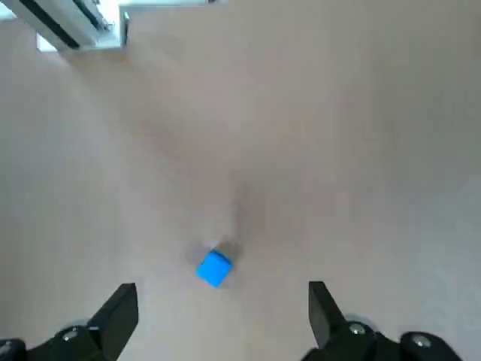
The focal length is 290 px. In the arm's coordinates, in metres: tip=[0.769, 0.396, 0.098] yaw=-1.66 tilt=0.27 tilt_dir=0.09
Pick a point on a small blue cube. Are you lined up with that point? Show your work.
Small blue cube: at (216, 266)
Spot straight below the gripper: (236, 263)
Offset right in the image ≈ -0.015 m
Offset up in the image ≈ 0.000 m
Image right, in the arm's axes = (cos(yaw), sin(yaw)) = (cos(-1.66), sin(-1.66)) = (-0.089, -0.996)
Image up, in the arm's axes = (-sin(yaw), cos(yaw)) = (0.996, -0.089)
Move = offset right × image right + offset up × image up = -0.015 × (-0.089, -0.996) + 0.000 × (0.996, -0.089) = (0.001, 0.015) m
New position = tip + move = (0.769, 0.396) + (0.001, 0.015) = (0.770, 0.411) m
Length of the move = √(0.001² + 0.015²) = 0.015 m
Lined up (within 0.02 m)? 0.015 < 0.02, so yes
